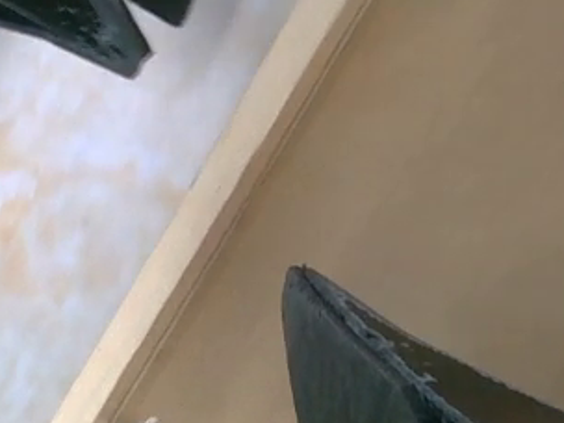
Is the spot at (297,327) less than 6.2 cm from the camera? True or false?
False.
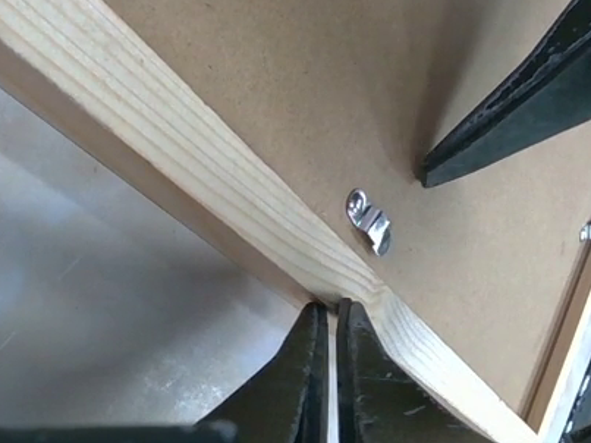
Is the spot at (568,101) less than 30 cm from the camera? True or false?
True.
